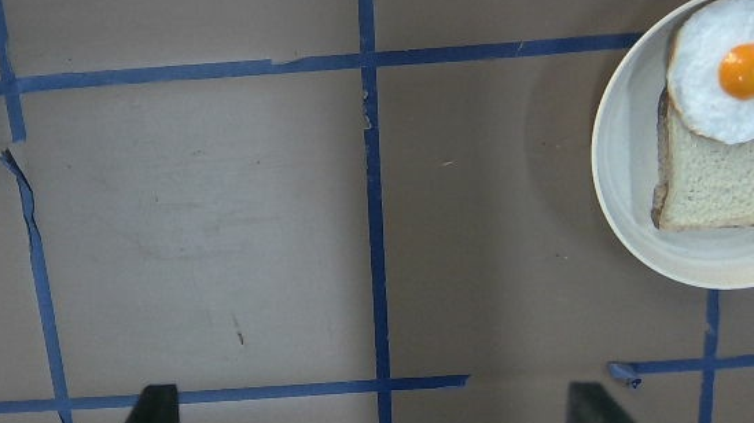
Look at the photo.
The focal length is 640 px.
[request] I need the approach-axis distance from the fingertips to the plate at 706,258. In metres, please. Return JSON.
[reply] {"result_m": 0.281}
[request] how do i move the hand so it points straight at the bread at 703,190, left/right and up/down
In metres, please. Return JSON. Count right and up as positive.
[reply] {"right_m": 0.241, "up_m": 0.015}
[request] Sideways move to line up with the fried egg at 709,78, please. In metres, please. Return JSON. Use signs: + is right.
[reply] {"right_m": 0.229}
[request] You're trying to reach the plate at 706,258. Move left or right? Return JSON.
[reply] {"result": "right"}
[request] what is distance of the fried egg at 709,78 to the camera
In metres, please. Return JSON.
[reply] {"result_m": 0.396}
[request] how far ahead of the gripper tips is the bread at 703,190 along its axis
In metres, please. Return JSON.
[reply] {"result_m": 0.266}
